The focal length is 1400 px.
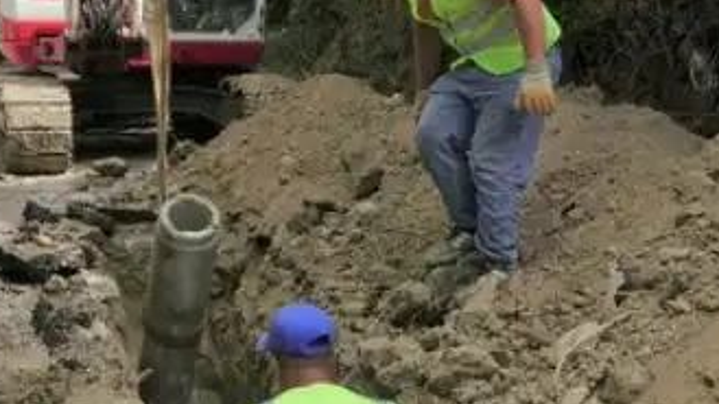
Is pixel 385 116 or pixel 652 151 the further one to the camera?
pixel 385 116

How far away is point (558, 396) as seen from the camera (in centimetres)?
485

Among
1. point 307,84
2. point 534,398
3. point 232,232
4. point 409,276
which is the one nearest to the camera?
point 534,398

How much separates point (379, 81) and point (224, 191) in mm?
4682

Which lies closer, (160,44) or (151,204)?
(160,44)

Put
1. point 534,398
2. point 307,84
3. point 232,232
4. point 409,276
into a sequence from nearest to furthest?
point 534,398
point 409,276
point 232,232
point 307,84

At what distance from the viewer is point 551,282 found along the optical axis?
18.5 feet

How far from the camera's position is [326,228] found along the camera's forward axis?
25.2 ft

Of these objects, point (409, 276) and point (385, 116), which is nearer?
point (409, 276)

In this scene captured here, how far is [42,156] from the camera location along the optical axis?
12.4 m

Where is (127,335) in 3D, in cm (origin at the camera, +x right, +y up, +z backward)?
(-130, -75, -777)

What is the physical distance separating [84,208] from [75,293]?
231 centimetres

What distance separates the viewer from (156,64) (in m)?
6.73

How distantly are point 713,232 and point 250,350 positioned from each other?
8.99 ft

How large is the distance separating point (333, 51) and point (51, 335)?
9694 millimetres

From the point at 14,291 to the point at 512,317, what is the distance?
11.3ft

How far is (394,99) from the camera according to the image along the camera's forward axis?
971 centimetres

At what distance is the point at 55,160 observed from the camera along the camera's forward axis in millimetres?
12497

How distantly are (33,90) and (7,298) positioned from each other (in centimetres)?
554

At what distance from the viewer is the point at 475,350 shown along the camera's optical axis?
5.32m

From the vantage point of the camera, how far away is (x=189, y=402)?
22.7 ft

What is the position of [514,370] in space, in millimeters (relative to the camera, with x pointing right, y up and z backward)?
(563, -616, -5161)

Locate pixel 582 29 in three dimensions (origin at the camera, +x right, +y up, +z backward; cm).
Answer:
(167, 130, -1099)
